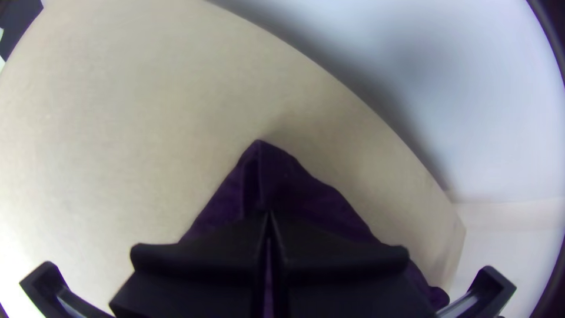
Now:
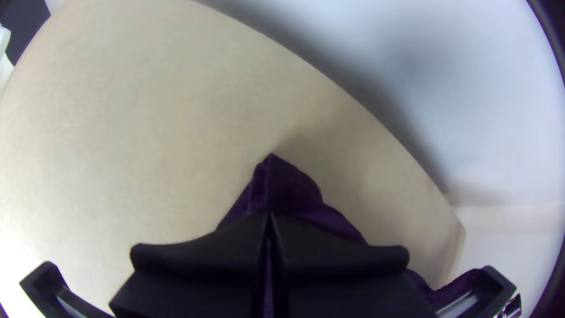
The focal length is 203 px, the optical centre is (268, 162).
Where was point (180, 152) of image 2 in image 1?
[158, 142]
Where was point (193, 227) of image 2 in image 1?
[172, 221]
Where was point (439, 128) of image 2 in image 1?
[438, 123]
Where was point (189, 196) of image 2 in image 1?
[168, 188]
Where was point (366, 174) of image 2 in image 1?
[361, 167]
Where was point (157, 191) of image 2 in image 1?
[135, 183]
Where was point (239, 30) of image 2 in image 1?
[225, 18]
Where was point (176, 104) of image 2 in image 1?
[157, 92]
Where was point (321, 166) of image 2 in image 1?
[311, 158]
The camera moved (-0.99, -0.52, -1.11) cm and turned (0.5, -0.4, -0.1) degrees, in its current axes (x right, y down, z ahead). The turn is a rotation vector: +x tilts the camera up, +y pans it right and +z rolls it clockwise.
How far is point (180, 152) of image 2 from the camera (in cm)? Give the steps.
Same point in image 1: (158, 142)
Lens distortion: too large to triangulate
Estimated depth ≈ 12.8 cm
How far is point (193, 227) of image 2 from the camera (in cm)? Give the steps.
Same point in image 1: (172, 221)
Lens distortion: too large to triangulate
Estimated depth ≈ 12.7 cm
